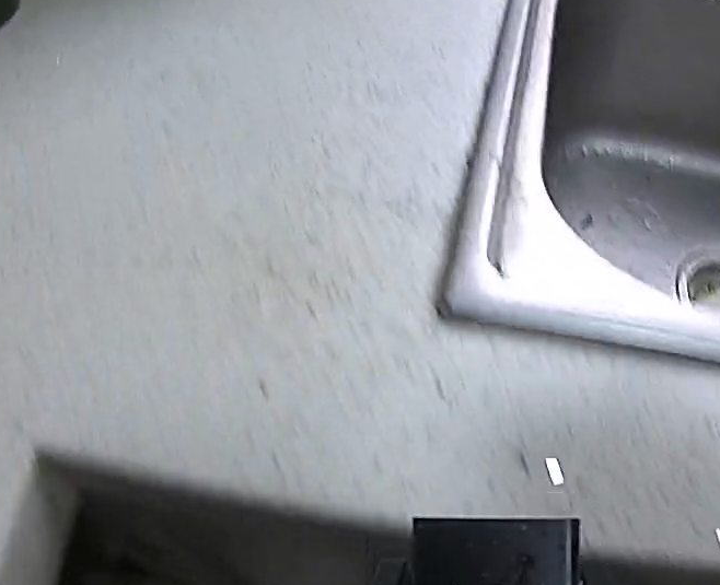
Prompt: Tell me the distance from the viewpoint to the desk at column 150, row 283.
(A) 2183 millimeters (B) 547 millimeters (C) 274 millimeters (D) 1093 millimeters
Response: C

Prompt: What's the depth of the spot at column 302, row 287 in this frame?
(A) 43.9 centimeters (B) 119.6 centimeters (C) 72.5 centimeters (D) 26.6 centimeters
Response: D

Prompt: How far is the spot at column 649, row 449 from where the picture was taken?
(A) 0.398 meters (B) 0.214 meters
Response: B

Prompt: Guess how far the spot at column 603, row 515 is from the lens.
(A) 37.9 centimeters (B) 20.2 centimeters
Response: B

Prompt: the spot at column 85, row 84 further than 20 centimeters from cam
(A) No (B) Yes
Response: B

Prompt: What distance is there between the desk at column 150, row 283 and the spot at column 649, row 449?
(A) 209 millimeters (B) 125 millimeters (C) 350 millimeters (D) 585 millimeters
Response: A

